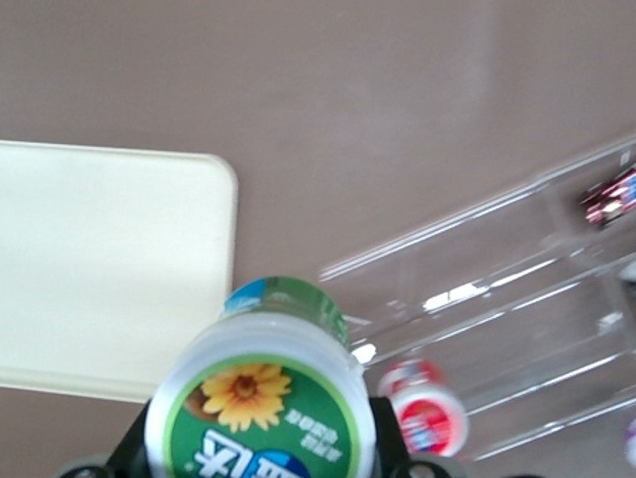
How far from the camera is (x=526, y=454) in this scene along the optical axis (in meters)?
0.56

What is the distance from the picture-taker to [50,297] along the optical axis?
1.939ft

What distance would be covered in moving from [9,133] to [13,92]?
0.04 metres

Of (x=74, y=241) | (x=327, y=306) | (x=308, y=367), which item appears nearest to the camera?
(x=308, y=367)

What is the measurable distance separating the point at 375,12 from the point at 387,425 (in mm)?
500

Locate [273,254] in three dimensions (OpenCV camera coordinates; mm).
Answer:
(-47, 16, 573)

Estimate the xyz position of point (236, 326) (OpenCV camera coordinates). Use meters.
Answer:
(-0.020, 0.021, 0.134)

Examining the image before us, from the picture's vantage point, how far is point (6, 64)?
0.58m

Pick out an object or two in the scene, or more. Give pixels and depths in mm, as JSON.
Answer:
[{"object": "gum", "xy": [261, 434], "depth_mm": 129}, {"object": "rack", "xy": [588, 284], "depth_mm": 549}, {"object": "tray", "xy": [59, 263], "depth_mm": 587}]

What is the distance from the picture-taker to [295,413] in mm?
129

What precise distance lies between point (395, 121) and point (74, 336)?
1.348 feet

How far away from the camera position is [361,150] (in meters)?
0.56

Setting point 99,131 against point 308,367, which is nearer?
point 308,367

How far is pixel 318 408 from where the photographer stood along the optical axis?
12.8 cm

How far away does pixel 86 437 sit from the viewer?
60.1 cm

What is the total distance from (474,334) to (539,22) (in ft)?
1.04

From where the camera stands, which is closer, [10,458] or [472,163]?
[472,163]

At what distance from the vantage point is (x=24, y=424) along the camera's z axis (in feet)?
1.99
